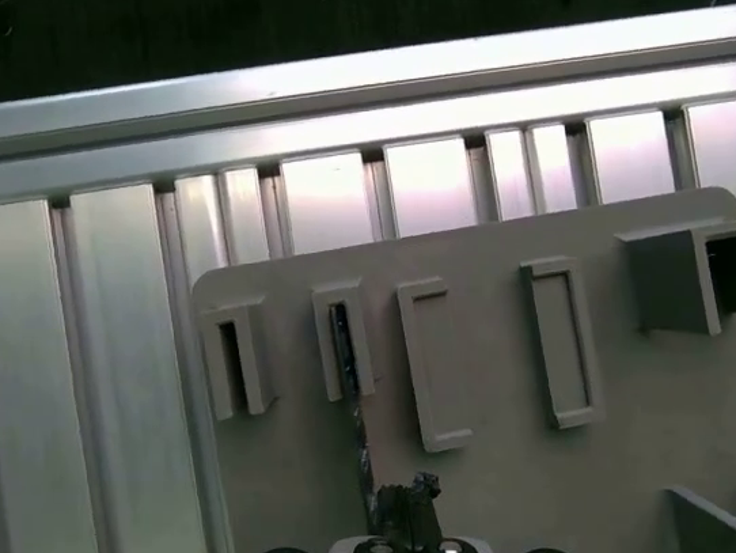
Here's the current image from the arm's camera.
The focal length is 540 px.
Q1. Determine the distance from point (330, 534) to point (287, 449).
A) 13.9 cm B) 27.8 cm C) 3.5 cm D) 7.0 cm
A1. C

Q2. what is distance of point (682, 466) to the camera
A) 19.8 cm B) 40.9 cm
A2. A

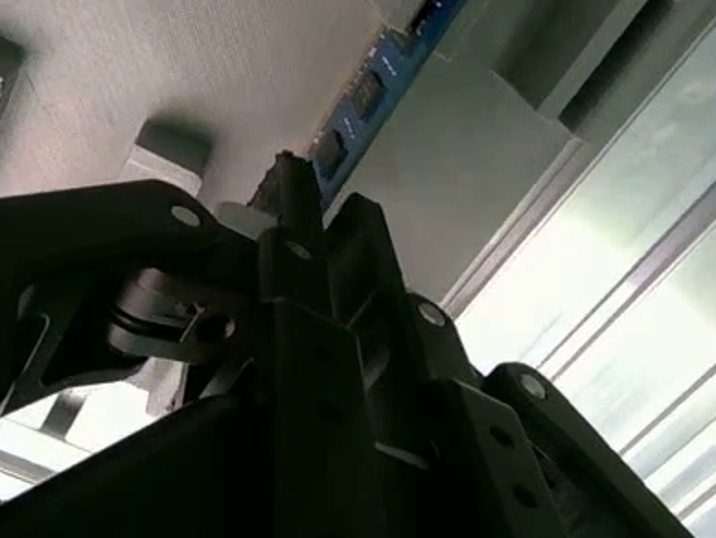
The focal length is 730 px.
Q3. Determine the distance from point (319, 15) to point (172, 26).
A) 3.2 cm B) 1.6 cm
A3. A

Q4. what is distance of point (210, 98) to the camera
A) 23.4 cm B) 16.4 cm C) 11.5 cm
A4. B

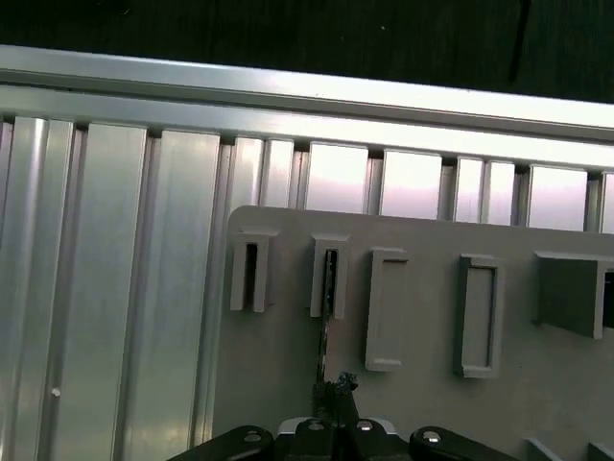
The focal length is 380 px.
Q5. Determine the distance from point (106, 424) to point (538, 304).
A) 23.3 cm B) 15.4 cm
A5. A

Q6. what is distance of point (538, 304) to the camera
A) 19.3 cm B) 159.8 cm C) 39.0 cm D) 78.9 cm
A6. A

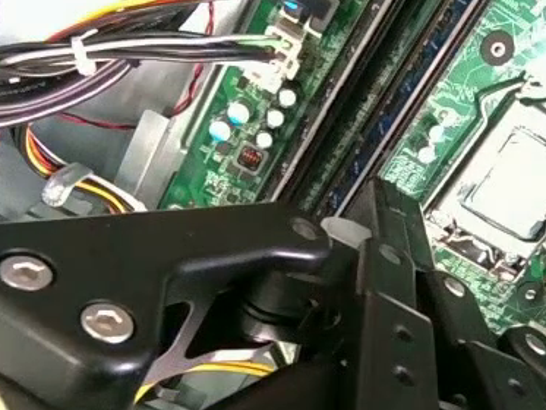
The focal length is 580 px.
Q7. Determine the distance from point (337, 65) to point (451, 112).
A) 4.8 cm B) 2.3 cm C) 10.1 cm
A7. A

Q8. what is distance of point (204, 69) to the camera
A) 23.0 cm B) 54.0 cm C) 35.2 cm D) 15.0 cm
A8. A

